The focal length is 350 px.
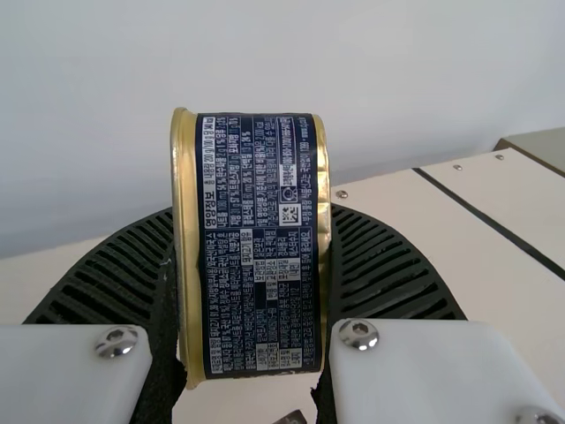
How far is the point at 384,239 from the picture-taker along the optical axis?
10.7cm

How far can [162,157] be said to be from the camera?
12.97 inches

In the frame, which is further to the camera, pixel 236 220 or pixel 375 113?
pixel 375 113

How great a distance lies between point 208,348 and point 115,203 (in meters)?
0.27

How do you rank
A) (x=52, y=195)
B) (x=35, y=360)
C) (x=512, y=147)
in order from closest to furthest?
1. (x=35, y=360)
2. (x=52, y=195)
3. (x=512, y=147)

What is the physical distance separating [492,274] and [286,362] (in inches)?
12.99

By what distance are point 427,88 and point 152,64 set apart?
13.54 inches

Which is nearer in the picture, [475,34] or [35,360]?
[35,360]

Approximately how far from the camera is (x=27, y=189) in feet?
0.92

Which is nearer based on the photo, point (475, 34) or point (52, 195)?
point (52, 195)

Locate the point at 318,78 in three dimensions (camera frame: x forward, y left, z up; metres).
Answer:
(0.358, -0.037, 0.133)

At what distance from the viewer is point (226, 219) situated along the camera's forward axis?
0.10m

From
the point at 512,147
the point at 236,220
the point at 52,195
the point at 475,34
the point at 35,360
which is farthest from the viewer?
the point at 512,147

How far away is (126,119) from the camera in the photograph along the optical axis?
0.29 meters

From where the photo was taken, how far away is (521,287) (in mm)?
349

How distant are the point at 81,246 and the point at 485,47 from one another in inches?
20.56

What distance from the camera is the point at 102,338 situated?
0.216 feet

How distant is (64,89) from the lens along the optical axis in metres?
0.25

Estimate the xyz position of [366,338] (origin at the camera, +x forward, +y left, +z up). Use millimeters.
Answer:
(67, -16, -26)

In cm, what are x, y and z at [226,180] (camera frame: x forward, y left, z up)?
(10.2, 1.7, 0.8)

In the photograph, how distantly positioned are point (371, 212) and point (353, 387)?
0.34 metres

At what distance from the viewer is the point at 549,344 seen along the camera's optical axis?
0.30 m

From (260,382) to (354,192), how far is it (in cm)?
25.0
